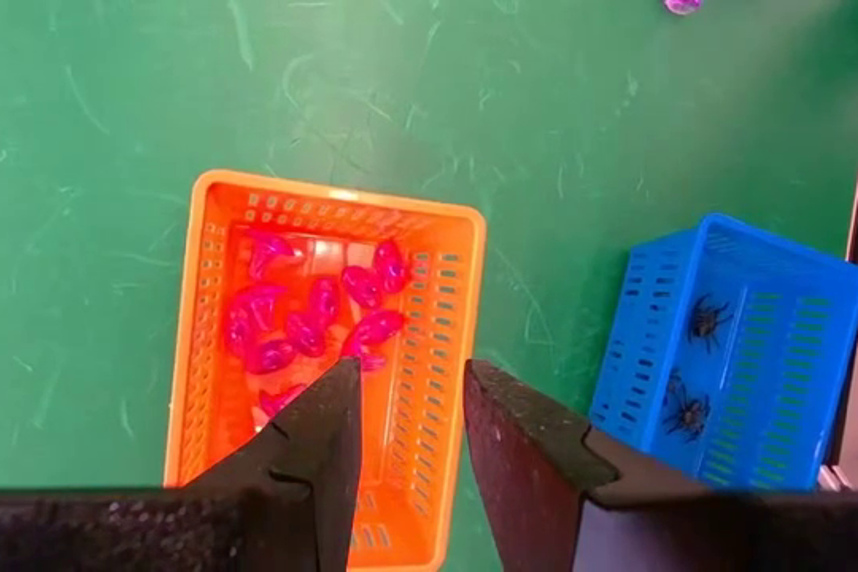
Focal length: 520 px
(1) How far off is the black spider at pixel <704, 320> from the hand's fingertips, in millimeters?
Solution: 271 millimeters
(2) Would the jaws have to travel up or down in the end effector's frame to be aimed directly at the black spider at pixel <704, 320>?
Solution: Down
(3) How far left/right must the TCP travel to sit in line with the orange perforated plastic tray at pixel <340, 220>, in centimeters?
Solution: Left: 2.2 centimeters
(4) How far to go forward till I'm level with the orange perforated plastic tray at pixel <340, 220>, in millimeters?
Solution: 116 millimeters
